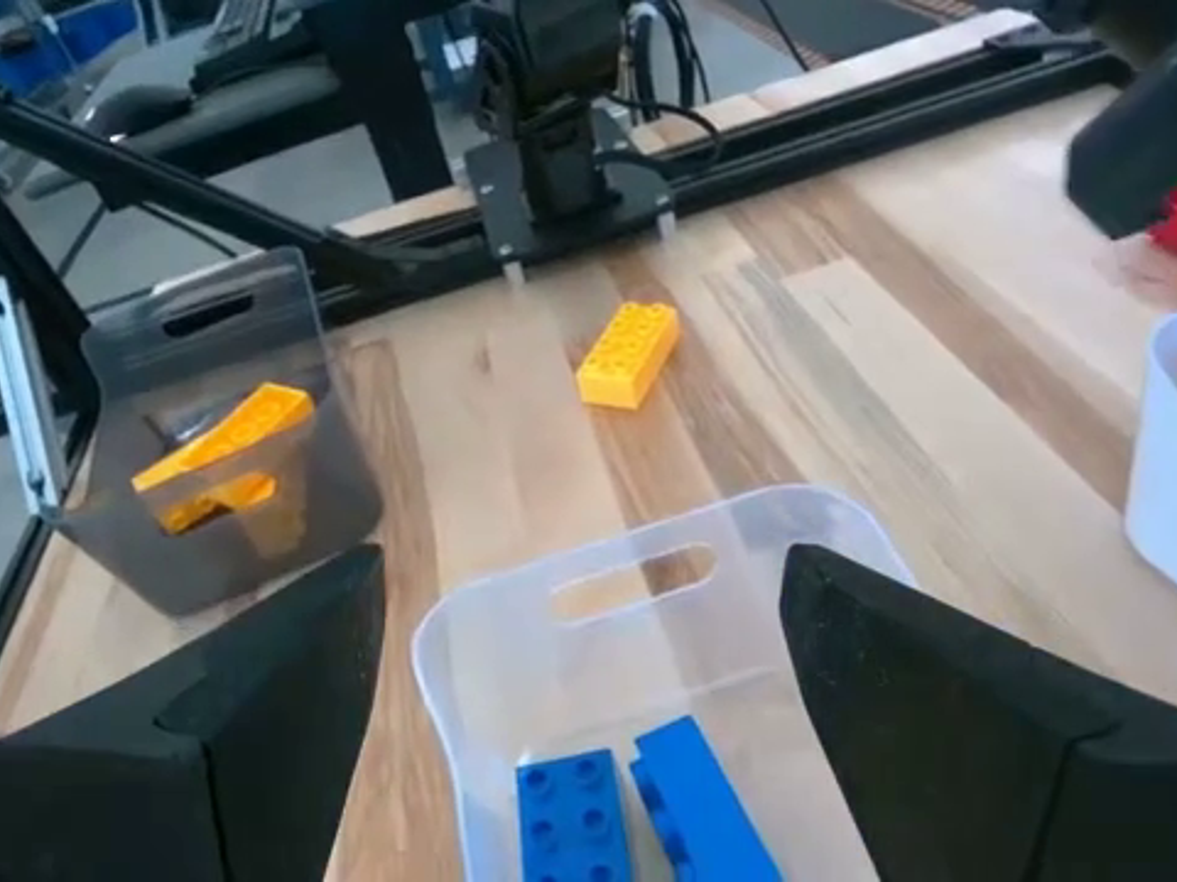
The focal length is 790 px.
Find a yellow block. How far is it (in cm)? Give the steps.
Pixel: (626, 356)
Edges: (597, 337), (661, 373)
Size in the image = sqrt((661 - 597)**2 + (373 - 337)**2) = 73 px
Actual size ~ 3.9 cm
Distance = focal length * actual size / size in the image = 790 * 3.9 / 73 = 42.2 cm
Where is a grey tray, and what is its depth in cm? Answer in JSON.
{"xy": [319, 478], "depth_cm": 35.5}
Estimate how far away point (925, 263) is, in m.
0.436
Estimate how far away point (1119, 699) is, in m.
0.064
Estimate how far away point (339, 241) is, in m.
0.524
